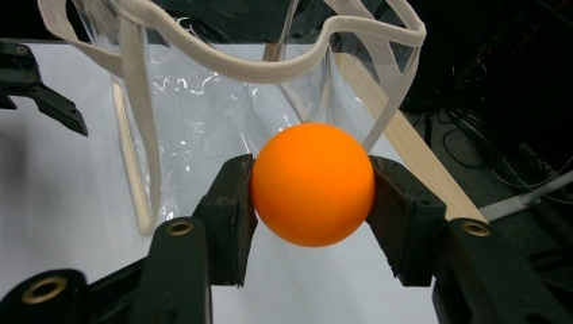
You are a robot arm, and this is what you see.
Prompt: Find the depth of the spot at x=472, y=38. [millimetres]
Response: 1252 mm or so.

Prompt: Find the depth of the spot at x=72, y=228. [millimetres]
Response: 254 mm or so.

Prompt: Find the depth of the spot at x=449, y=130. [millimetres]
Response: 1591 mm or so.

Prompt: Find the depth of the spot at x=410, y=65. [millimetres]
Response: 216 mm or so.

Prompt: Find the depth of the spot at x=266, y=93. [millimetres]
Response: 425 mm or so.

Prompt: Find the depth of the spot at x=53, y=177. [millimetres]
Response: 274 mm or so.

